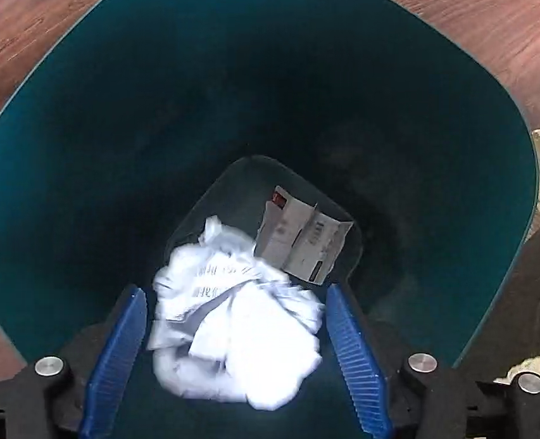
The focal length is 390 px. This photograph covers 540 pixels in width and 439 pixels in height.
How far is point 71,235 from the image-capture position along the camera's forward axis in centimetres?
24.2

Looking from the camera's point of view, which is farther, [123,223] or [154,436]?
[123,223]

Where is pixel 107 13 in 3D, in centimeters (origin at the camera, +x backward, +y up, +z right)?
(-16.5, 10.4, -8.1)

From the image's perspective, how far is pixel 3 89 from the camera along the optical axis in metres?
0.47

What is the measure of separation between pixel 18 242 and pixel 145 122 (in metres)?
0.12

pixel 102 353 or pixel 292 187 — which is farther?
pixel 292 187

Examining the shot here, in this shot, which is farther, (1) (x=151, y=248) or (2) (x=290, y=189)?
(2) (x=290, y=189)

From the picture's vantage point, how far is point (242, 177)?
16.84 inches

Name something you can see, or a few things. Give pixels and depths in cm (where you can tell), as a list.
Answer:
- crumpled paper (237, 324)
- teal bin (33, 153): 17.8 cm

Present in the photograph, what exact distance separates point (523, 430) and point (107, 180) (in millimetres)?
273

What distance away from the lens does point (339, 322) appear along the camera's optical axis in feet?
0.35

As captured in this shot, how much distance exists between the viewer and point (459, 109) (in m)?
0.17

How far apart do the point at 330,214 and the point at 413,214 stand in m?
0.14

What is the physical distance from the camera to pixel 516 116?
140 millimetres

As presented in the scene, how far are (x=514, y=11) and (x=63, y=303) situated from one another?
2.290 feet

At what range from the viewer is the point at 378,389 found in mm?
76

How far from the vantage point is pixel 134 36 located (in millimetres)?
189

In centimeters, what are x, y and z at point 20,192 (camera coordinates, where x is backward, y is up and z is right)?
(-18.0, 1.3, -13.5)
